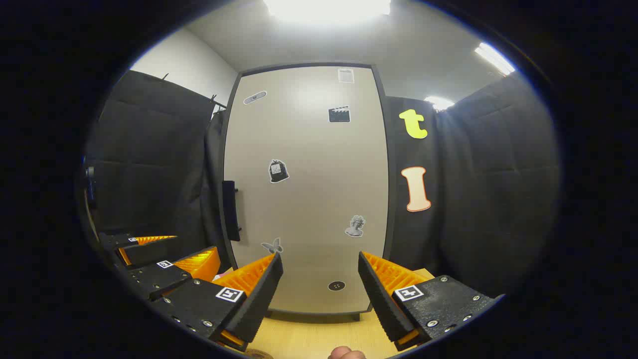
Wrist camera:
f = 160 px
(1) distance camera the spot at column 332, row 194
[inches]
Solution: about 11.7 in
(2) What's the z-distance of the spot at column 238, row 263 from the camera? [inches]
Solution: about 12.0 in
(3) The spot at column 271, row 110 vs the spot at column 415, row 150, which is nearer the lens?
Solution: the spot at column 271, row 110
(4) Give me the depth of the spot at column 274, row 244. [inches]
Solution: about 11.9 in
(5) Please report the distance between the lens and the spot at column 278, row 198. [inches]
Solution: about 11.8 in
